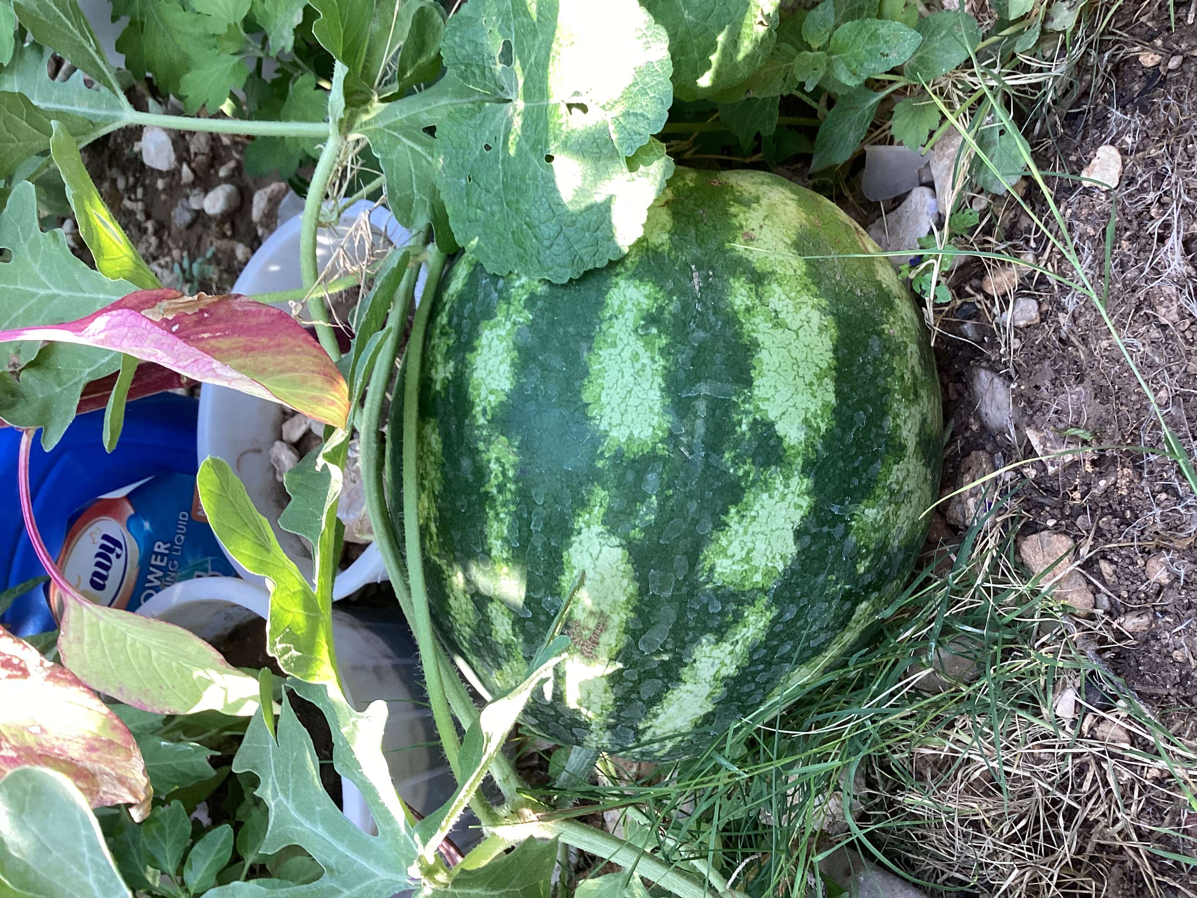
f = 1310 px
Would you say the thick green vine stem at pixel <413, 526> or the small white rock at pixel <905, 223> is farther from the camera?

the small white rock

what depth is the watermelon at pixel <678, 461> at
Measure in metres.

0.547 m

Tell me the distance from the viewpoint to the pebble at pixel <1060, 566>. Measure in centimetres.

61.9 cm

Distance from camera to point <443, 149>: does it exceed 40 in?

no

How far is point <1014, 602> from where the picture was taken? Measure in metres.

0.639 m

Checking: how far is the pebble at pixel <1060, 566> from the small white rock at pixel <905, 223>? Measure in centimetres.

19.2 cm

